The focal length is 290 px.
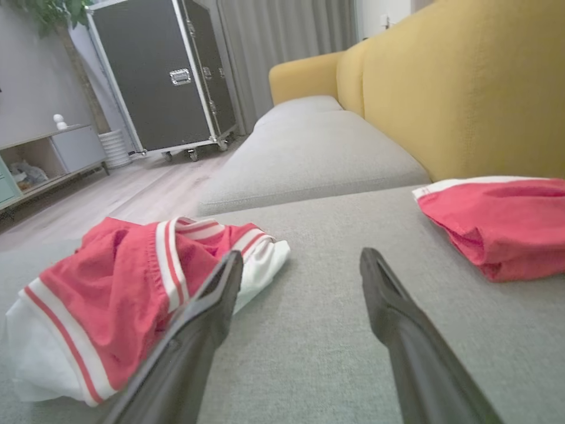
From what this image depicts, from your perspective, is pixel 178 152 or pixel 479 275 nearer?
pixel 479 275

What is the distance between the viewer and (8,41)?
253.0 cm

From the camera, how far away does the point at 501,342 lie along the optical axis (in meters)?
0.18

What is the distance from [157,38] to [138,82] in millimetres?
386

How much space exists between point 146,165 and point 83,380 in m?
3.24

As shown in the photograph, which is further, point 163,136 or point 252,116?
point 252,116

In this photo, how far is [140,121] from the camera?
268.1 cm

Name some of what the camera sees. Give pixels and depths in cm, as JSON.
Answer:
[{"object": "yellow backrest", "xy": [497, 76], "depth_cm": 49.0}]

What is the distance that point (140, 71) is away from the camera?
2.52 m

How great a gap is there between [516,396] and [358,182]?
20.13 inches

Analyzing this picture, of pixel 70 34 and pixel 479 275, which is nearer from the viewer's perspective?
pixel 479 275

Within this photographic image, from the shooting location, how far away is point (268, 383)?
0.19m

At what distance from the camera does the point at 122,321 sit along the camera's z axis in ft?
0.60

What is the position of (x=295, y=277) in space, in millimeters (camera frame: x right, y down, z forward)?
(13, 63, 275)

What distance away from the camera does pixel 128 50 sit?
2.46 meters

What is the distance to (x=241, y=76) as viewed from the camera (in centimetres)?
357.9

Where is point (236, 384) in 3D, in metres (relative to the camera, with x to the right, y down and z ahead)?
(-0.031, 0.118, 0.190)

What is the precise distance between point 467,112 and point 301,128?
69.3 centimetres
